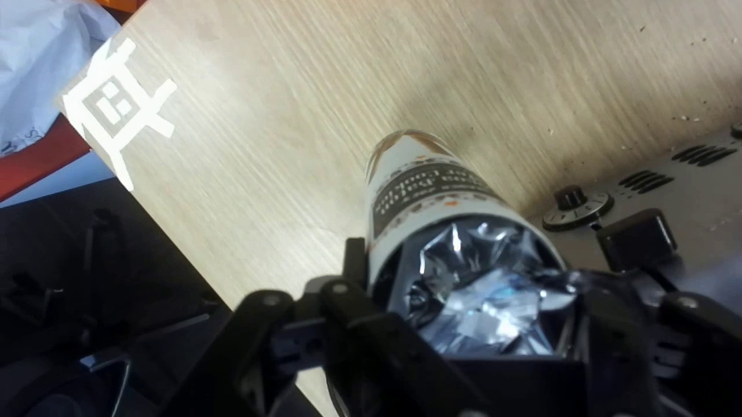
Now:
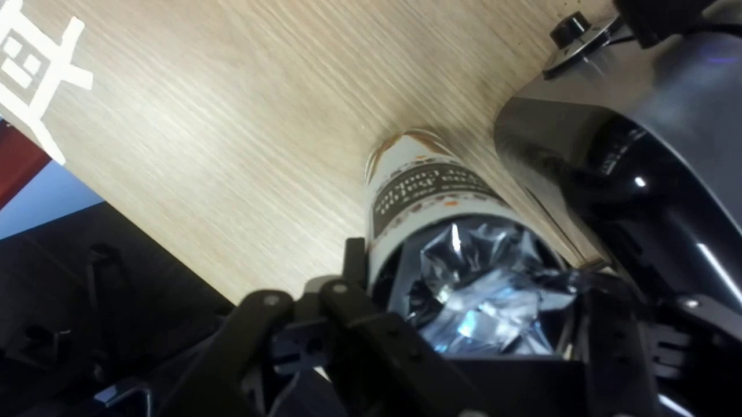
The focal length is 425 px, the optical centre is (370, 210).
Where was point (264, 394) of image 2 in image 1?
on the gripper
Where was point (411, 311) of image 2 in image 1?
moved
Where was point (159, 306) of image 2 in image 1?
[148, 278]
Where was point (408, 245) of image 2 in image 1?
moved
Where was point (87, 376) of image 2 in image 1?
[75, 339]
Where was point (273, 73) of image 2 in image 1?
[326, 159]
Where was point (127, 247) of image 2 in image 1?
[128, 217]
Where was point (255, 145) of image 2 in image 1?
[298, 211]
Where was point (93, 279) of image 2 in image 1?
[91, 243]
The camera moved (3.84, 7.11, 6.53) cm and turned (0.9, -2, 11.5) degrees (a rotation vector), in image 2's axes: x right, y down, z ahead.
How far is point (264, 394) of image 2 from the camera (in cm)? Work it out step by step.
Match in image 1: it moves with the camera, so can't triangulate
Depth by eye ≈ 10.0 cm
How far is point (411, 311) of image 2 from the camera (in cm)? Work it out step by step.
Match in image 1: it moved, so can't triangulate
Depth by eye ≈ 13.2 cm
